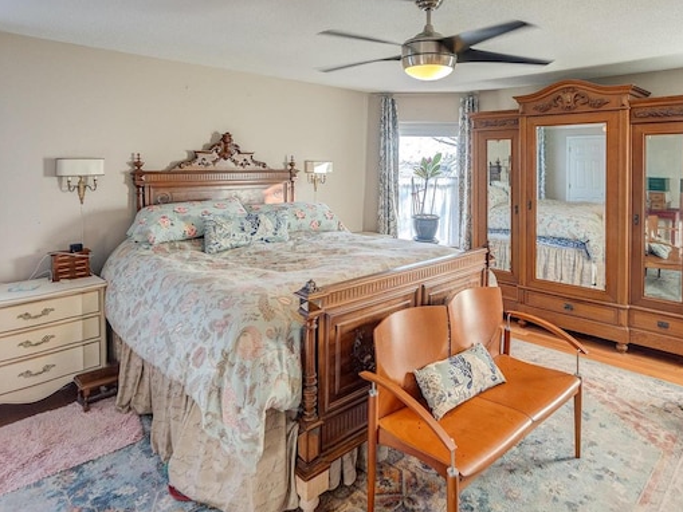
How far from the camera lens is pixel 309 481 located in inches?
84.5

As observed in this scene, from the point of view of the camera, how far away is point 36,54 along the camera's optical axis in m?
3.53

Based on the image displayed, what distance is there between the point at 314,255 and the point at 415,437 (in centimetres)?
171

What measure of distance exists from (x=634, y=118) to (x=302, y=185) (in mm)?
3170

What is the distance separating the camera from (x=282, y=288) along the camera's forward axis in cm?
247

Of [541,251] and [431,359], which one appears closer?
[431,359]

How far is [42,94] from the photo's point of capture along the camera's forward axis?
141 inches

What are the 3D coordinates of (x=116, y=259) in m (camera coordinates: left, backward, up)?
(1.62, -3.62, -0.03)

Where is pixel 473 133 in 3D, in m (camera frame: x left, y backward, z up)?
(-1.37, -5.00, 1.28)

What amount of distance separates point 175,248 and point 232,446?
1.93 m

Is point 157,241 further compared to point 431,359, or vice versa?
point 157,241

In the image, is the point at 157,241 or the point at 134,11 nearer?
the point at 134,11

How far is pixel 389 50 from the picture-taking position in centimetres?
360

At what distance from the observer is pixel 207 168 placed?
14.6 ft

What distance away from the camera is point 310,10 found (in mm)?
2759

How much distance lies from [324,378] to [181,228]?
2.05m

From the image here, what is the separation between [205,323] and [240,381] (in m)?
0.40

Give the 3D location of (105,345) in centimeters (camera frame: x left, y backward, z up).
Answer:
(164, -350, -62)

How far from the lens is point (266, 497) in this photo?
211cm

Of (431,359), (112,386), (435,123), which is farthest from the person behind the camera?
(435,123)

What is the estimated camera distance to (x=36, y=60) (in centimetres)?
354

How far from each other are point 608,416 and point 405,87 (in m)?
3.76

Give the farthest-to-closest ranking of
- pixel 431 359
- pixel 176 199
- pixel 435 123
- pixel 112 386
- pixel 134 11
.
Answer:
1. pixel 435 123
2. pixel 176 199
3. pixel 112 386
4. pixel 134 11
5. pixel 431 359
